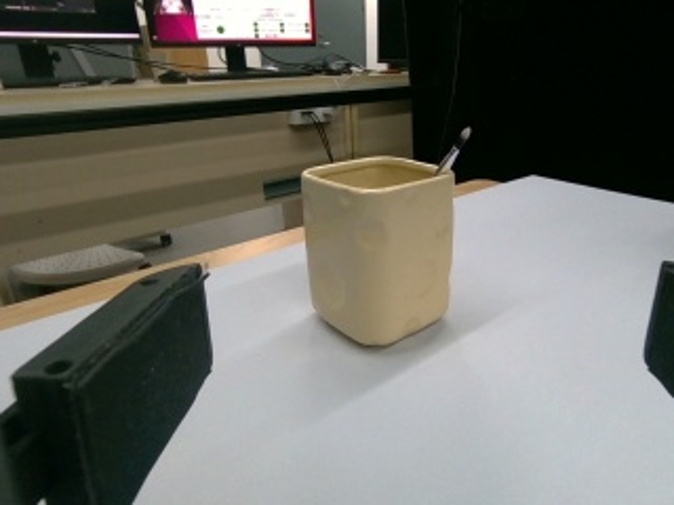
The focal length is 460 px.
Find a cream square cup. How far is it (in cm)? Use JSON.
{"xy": [378, 205], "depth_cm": 25.8}
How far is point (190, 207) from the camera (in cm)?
142.8
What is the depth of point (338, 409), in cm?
25.2
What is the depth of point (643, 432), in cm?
23.0
